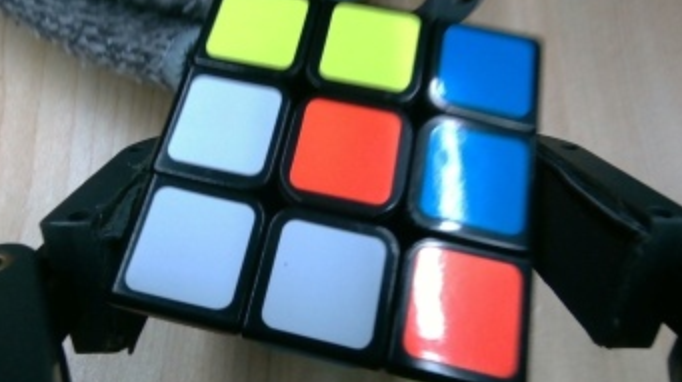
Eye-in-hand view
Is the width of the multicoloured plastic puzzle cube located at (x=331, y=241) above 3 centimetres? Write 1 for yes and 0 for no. 1
